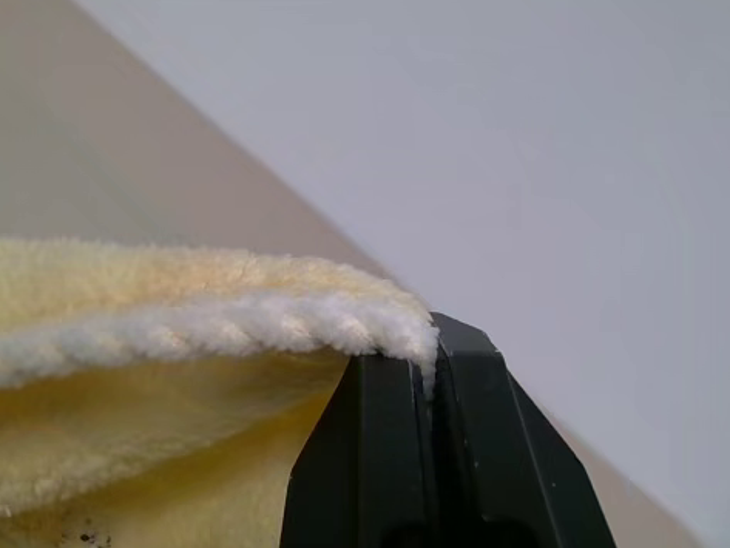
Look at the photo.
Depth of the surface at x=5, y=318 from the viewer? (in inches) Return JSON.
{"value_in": 3.0}
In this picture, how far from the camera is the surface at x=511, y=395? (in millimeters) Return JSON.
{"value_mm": 73}
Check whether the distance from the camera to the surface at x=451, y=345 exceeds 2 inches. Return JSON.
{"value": true}
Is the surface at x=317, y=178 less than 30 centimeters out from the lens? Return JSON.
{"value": false}
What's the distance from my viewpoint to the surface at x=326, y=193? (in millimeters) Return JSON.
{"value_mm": 600}
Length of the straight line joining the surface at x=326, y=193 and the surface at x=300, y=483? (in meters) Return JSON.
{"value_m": 0.545}
